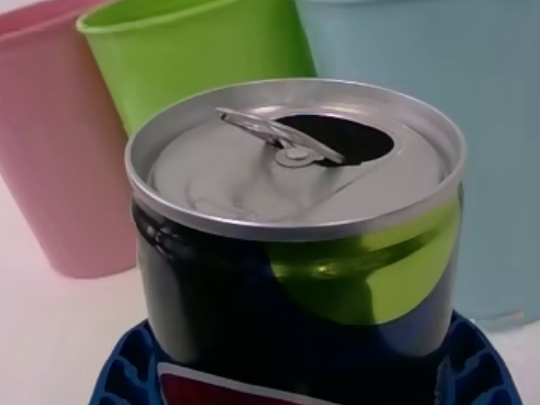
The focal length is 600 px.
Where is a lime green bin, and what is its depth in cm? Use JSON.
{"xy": [150, 50], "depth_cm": 35.5}
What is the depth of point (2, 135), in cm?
46.5
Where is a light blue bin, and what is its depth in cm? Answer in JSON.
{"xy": [487, 26], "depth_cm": 27.9}
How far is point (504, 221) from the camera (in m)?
0.331
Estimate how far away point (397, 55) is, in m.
0.289
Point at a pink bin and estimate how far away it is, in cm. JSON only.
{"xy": [37, 97], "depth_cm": 44.7}
